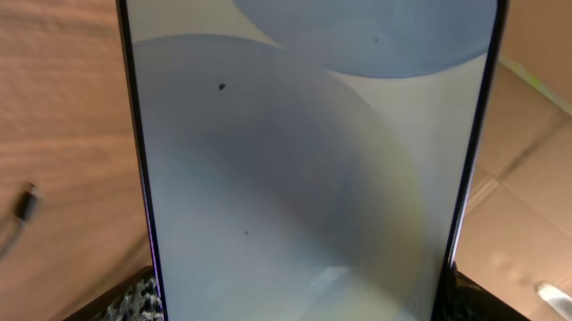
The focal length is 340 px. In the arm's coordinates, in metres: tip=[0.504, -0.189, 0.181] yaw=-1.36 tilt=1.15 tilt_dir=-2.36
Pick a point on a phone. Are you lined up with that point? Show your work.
Phone: pixel (311, 75)
Spot straight below the gripper: (302, 283)
Offset right in the image ≈ 0.035 m
Offset up in the image ≈ 0.035 m
Image right, in the arm's axes = (cos(yaw), sin(yaw)) = (cos(-1.36), sin(-1.36)) = (0.209, -0.978)
Image up, in the arm's axes = (-sin(yaw), cos(yaw)) = (0.978, 0.209)
Move = offset right · image right + offset up · image up = 0.035 · (0.209, -0.978) + 0.035 · (0.978, 0.209) = (0.042, -0.027) m
Goal = tip + move = (0.504, -0.189) + (0.042, -0.027) = (0.546, -0.216) m
Length of the move = √(0.042² + (-0.027)²) = 0.050 m
Lined up (within 0.02 m)? 0.050 ≥ 0.02, so no
